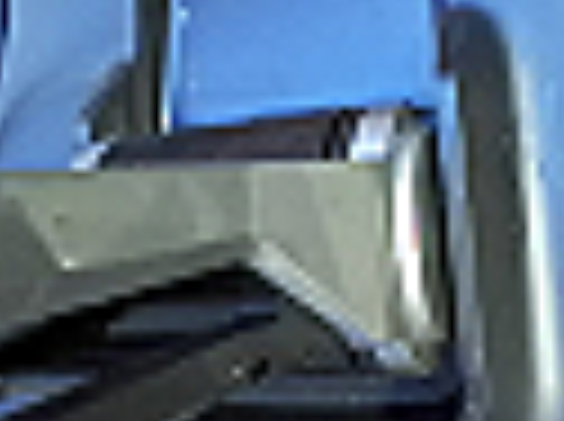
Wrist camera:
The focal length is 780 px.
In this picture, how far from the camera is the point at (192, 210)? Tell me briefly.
The point at (192, 210) sits about 22.3 centimetres away.
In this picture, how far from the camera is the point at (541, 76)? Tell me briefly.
The point at (541, 76) sits about 38.2 centimetres away.
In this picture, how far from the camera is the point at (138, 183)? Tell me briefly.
The point at (138, 183) sits about 20.2 centimetres away.
